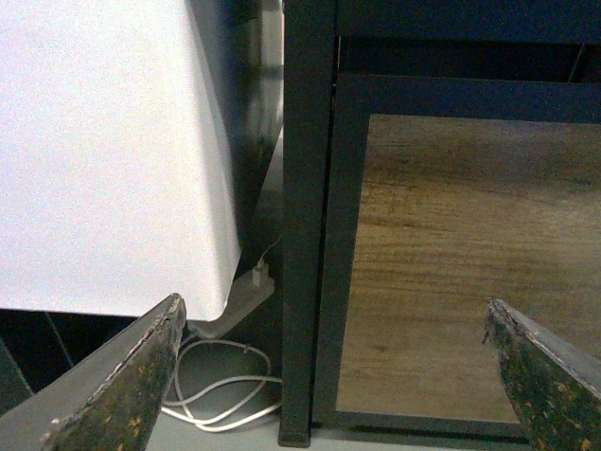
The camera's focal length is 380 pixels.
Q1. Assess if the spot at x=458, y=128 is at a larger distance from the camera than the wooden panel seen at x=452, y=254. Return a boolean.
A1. false

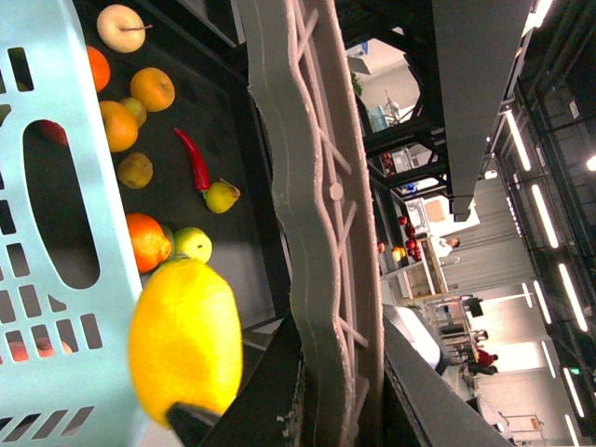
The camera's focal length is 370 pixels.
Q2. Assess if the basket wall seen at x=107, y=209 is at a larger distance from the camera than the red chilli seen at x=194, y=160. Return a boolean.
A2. false

